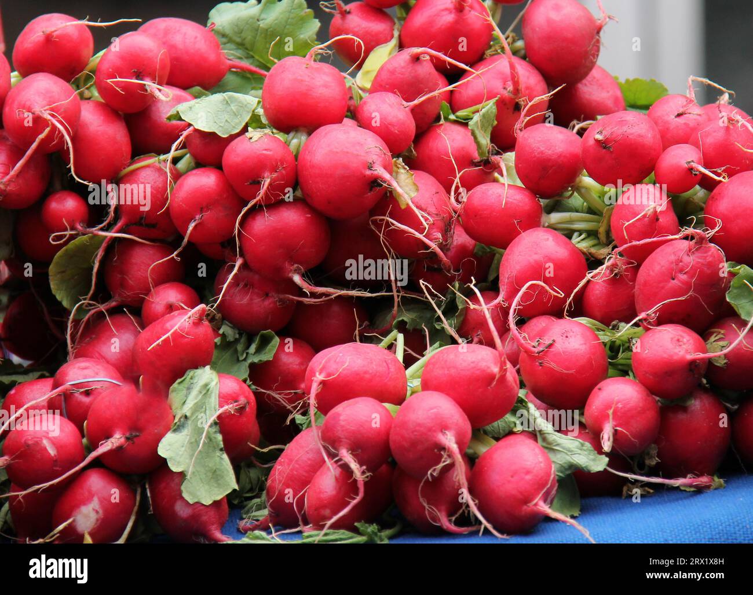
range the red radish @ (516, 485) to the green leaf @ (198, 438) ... 5.0 inches
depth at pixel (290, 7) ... 24.4 inches
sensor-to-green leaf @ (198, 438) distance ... 18.5 inches
